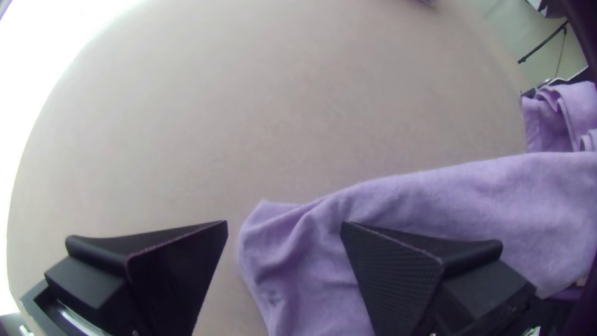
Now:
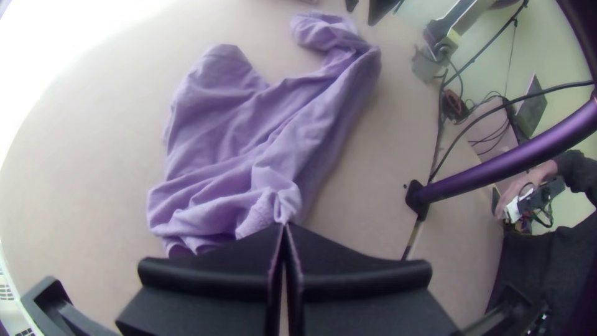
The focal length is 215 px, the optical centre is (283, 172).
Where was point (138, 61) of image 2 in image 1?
[165, 126]
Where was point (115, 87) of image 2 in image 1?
[132, 198]
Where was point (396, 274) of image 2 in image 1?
on the gripper
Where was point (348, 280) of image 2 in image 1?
on the gripper
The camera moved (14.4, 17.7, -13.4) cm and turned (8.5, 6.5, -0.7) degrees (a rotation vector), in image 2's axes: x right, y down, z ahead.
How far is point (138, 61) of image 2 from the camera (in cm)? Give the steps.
In image 1: (165, 126)
Lens distortion: too large to triangulate
Depth ≈ 27.2 cm
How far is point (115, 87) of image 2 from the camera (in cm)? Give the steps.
In image 1: (132, 198)
Lens distortion: too large to triangulate
Depth ≈ 25.1 cm
